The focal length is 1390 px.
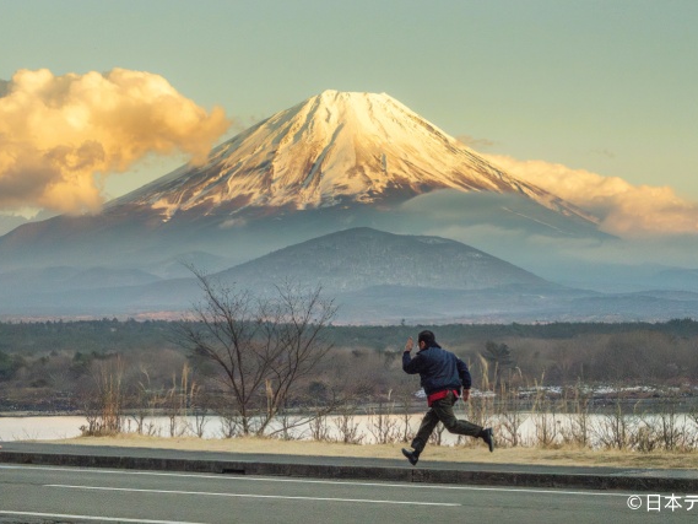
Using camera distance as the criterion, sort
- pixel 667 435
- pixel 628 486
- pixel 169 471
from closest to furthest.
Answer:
pixel 628 486, pixel 169 471, pixel 667 435

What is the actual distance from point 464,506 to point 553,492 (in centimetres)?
165

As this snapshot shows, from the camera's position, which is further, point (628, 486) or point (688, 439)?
point (688, 439)

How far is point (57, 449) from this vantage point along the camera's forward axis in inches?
804

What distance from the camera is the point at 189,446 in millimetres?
21684

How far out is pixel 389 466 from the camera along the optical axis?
1745 centimetres

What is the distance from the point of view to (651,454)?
18.7 meters

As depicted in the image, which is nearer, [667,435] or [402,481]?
[402,481]

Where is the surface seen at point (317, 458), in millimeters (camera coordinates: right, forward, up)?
(-434, 18893, -2671)

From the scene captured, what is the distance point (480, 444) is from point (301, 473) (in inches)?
196

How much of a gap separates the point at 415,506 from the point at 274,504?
57.5 inches

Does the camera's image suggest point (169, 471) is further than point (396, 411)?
No

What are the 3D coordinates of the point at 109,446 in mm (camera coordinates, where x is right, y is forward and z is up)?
(-3704, 21518, -2849)

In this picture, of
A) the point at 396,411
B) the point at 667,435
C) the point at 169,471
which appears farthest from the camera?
the point at 396,411

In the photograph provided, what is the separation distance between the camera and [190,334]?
3427 centimetres

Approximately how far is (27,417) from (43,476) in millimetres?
59987

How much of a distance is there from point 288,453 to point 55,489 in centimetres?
500

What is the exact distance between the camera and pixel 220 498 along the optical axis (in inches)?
587

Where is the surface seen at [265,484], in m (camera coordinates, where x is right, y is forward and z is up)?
(-1.00, 16.58, -2.65)

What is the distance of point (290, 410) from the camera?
72.5 metres

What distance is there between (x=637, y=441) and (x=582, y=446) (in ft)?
3.48

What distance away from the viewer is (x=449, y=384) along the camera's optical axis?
58.4 ft

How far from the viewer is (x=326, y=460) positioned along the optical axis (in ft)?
60.5
